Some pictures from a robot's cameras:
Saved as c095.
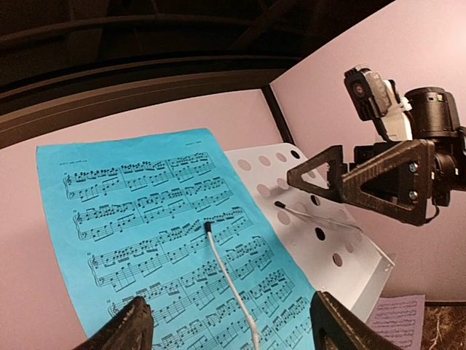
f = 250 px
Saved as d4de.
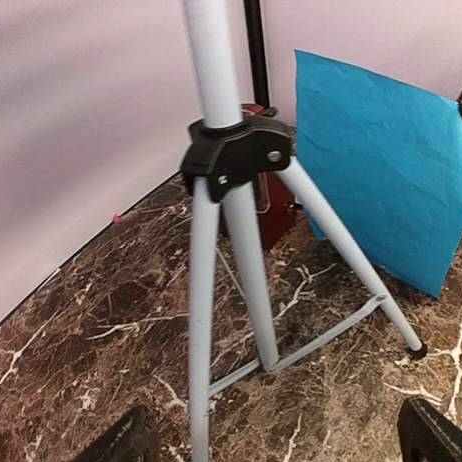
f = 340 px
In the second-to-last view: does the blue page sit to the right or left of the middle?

left

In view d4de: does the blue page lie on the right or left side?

right

